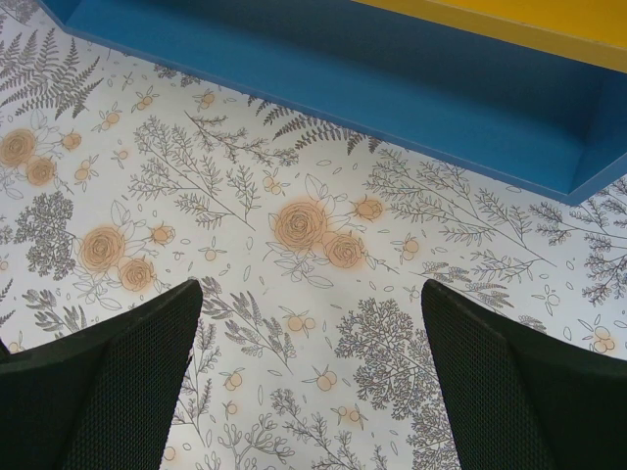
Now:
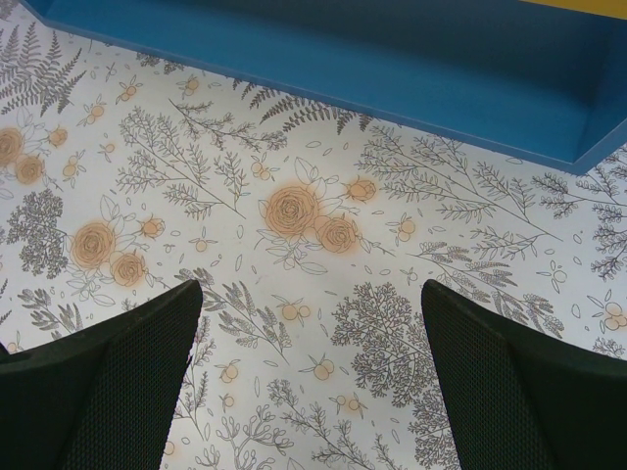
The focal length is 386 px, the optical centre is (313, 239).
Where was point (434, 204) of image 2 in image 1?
[437, 226]
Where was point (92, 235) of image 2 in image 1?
[101, 239]
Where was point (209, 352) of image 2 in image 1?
[214, 359]
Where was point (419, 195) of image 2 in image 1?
[423, 216]
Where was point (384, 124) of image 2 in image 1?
[392, 148]
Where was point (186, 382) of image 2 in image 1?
[190, 388]
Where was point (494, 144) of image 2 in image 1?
[495, 172]
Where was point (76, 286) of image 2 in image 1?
[83, 289]
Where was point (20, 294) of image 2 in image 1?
[24, 294]
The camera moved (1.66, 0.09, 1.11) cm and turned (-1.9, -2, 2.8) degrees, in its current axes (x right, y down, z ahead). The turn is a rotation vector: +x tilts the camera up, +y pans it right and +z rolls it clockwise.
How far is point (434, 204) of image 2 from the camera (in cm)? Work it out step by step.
In image 1: (437, 226)
Lens distortion: small
Corrected for the turn = (437, 226) rotated by (1.9, 2, -2.8) degrees = (451, 206)
Disparity in x = 451 - 434 = 17 px
Pixels from centre = 451 - 313 = 138 px
Depth = (focal length * move right - pixels from centre * move ahead) / disparity = (386 * 1.66 - 138 * 1.11) / 17 = (640.76 - 153.18) / 17 = 487.58 / 17 = 28.7 cm
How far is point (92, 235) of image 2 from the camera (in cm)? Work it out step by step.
In image 1: (101, 239)
Lens distortion: small
Corrected for the turn = (101, 239) rotated by (1.9, 2, -2.8) degrees = (118, 236)
Disparity in x = 118 - 92 = 26 px
Pixels from centre = 118 - 313 = -195 px
Depth = (focal length * move right - pixels from centre * move ahead) / disparity = (386 * 1.66 - (-195) * 1.11) / 26 = (640.76 - (-216.45)) / 26 = 857.21 / 26 = 33.0 cm
